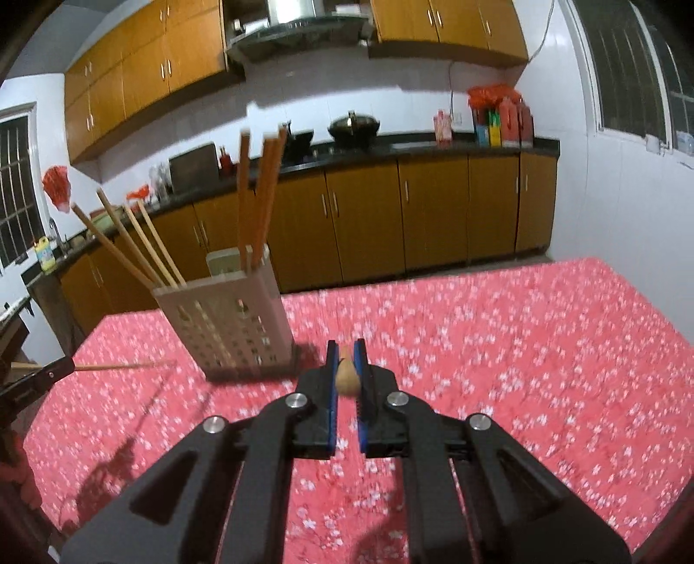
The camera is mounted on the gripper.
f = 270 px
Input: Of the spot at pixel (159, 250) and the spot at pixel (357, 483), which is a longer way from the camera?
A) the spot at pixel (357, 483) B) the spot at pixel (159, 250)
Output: B
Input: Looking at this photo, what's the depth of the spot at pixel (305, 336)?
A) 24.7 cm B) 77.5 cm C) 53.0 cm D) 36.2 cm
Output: D
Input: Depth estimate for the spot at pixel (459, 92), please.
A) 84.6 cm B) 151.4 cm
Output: B
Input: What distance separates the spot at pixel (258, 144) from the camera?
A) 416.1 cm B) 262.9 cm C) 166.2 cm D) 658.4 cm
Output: C
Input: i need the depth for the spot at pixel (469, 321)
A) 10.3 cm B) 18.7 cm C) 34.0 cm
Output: C
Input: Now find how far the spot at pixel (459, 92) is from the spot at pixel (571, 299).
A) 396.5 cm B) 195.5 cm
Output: B
